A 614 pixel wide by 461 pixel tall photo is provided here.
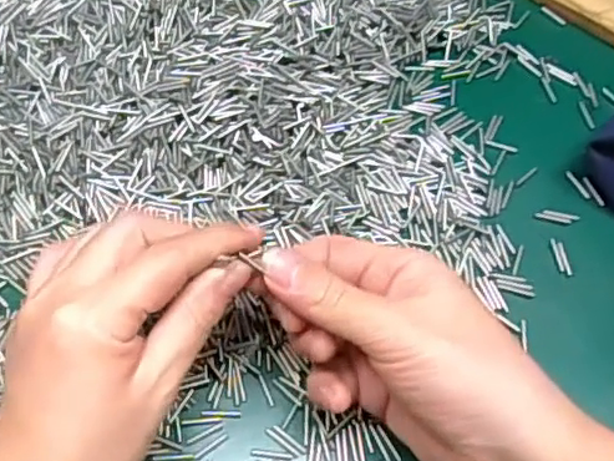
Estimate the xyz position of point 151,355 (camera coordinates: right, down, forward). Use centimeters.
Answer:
(-5.5, 4.4, 25.6)

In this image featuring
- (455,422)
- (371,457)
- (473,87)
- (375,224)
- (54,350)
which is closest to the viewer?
(54,350)

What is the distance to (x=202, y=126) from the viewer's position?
372 mm

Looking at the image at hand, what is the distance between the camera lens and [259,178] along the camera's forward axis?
0.368m

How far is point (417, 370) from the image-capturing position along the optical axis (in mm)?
266

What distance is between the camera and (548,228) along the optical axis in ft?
1.271

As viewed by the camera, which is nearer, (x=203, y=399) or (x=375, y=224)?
(x=203, y=399)

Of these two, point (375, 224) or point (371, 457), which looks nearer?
point (371, 457)

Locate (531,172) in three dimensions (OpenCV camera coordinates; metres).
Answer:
(0.118, -0.032, 0.401)

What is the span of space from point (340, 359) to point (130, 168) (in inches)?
5.75

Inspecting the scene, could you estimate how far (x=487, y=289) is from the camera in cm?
36.7

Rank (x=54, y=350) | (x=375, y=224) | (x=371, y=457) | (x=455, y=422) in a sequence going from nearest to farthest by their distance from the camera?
(x=54, y=350)
(x=455, y=422)
(x=371, y=457)
(x=375, y=224)

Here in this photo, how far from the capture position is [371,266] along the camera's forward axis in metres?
0.295

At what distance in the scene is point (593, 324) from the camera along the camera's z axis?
14.69 inches

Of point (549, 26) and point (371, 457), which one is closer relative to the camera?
point (371, 457)

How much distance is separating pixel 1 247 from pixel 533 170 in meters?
0.278

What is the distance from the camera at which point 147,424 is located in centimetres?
25.3

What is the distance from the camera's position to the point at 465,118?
16.20 inches

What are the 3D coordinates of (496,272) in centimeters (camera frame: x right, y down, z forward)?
(9.2, 2.0, 37.2)

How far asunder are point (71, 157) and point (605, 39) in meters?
0.320

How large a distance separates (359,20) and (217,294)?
220mm

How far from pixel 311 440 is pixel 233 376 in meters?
0.043
